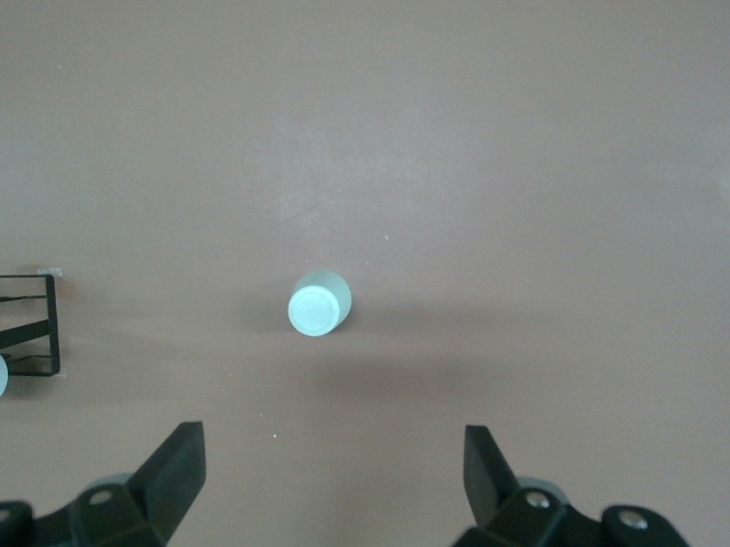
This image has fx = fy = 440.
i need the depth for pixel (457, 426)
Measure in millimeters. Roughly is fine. It's roughly 579 mm from the lens.
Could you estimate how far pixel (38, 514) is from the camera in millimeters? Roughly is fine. Around 597 mm.
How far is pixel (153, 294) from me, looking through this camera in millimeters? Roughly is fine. I'd estimate 565 mm.
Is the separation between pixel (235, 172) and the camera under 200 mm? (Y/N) N
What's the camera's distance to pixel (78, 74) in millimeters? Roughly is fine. 536 mm.
